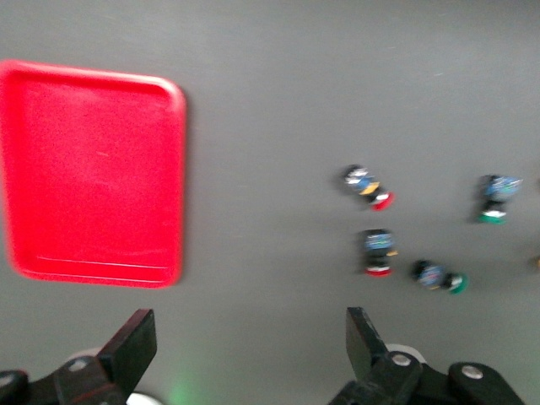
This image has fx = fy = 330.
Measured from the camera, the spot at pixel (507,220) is 56.0 cm away.
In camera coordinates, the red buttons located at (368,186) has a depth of 50.2 cm.
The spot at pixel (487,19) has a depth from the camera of 48.0 cm.
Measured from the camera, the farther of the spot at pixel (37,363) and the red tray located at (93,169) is the spot at pixel (37,363).
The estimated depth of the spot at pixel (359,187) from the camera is 50.4 cm.
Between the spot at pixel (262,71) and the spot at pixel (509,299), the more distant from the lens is the spot at pixel (509,299).
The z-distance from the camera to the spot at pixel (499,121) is 51.8 cm.
